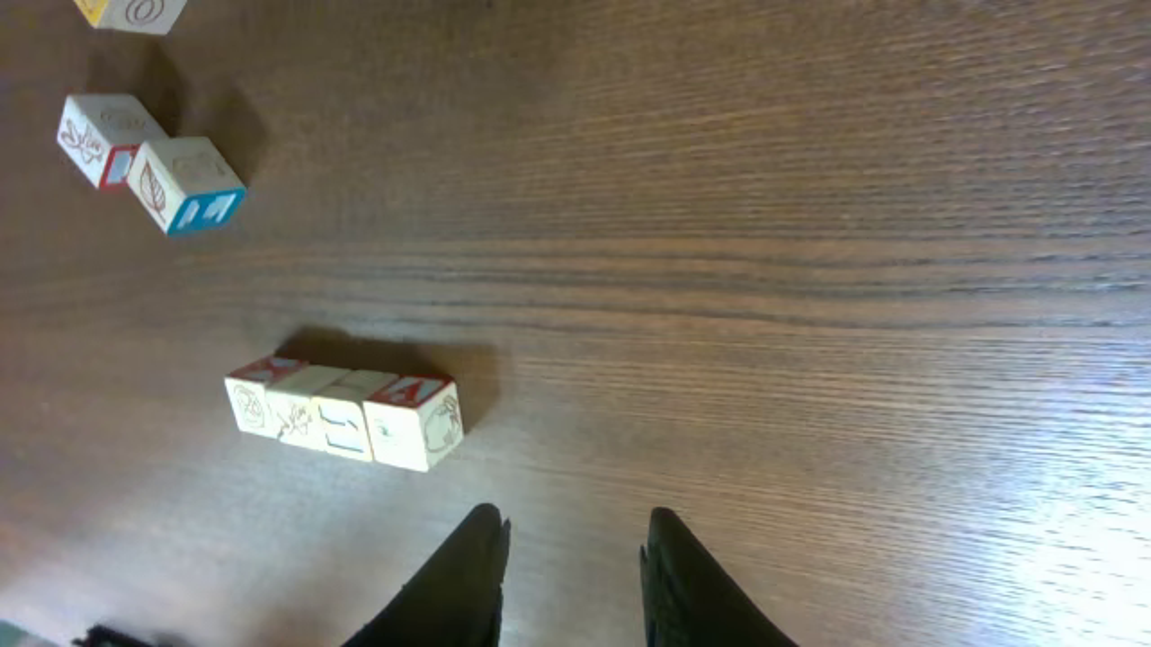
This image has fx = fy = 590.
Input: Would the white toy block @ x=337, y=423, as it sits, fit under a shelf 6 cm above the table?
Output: yes
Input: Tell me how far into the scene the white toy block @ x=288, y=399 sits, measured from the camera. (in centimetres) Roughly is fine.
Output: 27 cm
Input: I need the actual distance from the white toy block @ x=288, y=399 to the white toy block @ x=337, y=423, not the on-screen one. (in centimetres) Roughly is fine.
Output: 3 cm
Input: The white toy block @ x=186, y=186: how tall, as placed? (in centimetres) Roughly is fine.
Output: 3 cm
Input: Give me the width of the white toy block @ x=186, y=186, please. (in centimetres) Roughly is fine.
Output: 4 cm
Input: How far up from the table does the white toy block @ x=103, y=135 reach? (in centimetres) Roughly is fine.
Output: 3 cm
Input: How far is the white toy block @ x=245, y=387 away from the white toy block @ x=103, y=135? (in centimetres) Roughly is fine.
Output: 13 cm
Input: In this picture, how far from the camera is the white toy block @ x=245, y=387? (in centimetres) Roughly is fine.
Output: 28 cm
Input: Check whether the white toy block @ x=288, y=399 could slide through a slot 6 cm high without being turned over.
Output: yes
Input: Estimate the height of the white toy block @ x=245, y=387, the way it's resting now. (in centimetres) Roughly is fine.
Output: 3 cm
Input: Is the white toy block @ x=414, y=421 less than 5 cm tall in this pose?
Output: yes
